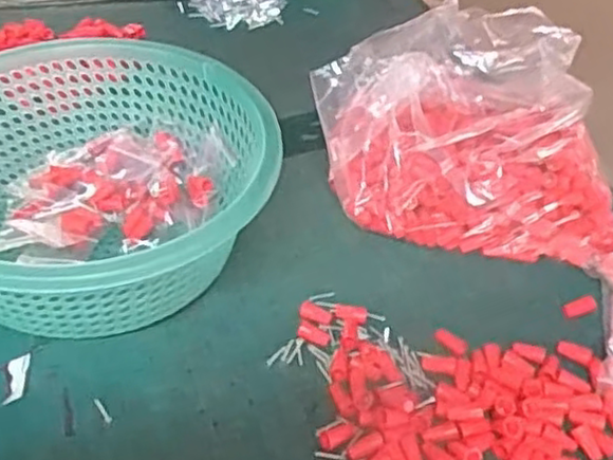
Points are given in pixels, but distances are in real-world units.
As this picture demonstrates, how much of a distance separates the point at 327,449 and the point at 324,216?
232 millimetres

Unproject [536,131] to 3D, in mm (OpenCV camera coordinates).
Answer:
(195, -84, 631)

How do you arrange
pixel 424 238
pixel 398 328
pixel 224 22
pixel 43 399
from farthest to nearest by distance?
pixel 224 22 > pixel 424 238 > pixel 398 328 > pixel 43 399

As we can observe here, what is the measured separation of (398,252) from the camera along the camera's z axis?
60.5 cm

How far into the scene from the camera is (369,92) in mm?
660

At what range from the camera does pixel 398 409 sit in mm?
472

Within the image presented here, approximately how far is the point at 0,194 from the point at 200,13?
38.4cm

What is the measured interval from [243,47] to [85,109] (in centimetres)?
28.4

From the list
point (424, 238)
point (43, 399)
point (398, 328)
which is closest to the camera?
point (43, 399)

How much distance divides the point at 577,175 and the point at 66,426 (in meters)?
0.444

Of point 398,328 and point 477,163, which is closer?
point 398,328

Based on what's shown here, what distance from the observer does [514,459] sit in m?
0.461

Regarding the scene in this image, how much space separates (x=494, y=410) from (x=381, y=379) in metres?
0.074

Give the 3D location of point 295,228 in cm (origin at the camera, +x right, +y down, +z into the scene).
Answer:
(-1.0, -0.2, 63.6)

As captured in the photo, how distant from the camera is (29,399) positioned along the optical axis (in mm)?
481

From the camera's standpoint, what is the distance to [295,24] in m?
0.901

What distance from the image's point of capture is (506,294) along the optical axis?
57.2 centimetres

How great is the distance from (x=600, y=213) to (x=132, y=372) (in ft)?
1.286

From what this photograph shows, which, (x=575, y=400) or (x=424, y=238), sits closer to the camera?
(x=575, y=400)

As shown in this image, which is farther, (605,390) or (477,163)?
(477,163)

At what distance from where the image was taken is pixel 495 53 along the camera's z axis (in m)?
0.634

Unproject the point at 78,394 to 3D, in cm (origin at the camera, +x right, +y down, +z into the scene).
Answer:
(-14.8, 10.6, 48.6)

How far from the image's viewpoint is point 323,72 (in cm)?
67.6
